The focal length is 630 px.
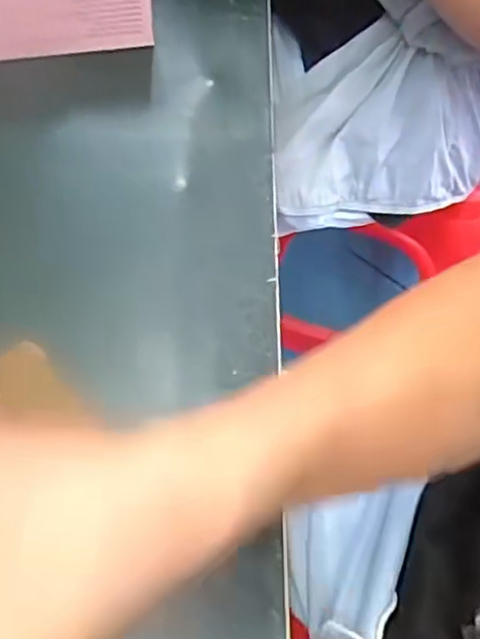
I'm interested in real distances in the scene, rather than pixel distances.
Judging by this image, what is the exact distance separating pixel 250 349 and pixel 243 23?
238mm

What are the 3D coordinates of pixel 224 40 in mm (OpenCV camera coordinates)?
(-10, -185, 409)

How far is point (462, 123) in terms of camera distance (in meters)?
0.602

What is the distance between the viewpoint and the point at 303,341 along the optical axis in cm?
100.2

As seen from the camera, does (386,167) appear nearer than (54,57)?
No

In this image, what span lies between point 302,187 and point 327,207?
3.3 cm

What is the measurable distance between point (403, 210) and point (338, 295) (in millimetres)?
608

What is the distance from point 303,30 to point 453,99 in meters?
0.202

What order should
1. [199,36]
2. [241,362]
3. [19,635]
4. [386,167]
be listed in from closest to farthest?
[19,635]
[241,362]
[199,36]
[386,167]

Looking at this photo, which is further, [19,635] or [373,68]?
[373,68]

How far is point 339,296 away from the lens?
123.9 centimetres

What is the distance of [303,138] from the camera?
581 mm

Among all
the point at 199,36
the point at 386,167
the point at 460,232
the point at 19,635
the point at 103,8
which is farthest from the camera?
the point at 460,232

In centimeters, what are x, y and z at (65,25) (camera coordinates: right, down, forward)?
(-10.5, -17.8, 36.9)

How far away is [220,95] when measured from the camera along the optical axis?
1.247ft

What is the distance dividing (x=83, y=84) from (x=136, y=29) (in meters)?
0.048

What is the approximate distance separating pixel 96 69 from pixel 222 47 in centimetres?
8.3

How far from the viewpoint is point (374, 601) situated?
16.22 inches

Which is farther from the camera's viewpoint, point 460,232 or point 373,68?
point 460,232

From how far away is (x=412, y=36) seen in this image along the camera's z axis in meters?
0.560

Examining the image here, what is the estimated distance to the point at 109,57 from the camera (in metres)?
0.391

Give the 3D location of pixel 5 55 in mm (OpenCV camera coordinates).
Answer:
(-146, -165, 380)

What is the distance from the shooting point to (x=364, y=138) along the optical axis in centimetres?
59.4
